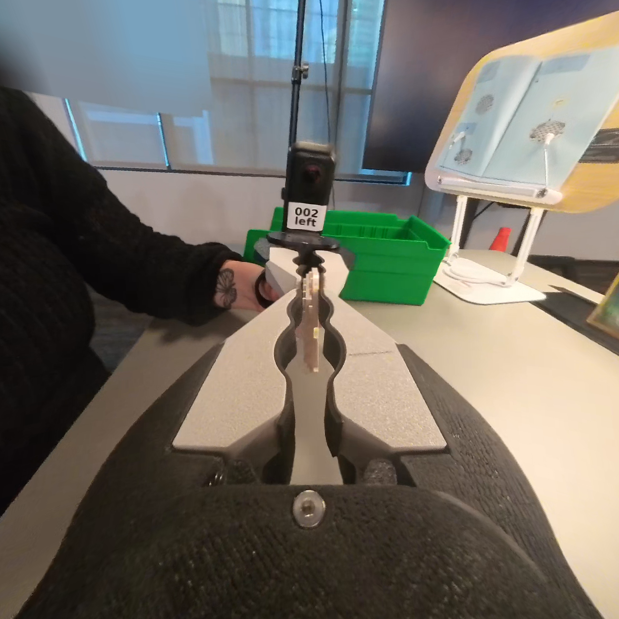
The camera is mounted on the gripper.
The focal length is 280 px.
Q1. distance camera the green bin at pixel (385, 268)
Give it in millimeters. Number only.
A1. 401

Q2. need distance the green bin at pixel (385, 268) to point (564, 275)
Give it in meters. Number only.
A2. 1.98

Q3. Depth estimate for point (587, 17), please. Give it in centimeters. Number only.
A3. 113

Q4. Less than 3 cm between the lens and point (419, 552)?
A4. Nope

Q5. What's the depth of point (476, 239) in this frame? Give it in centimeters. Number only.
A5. 277

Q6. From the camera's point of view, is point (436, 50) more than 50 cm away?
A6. Yep

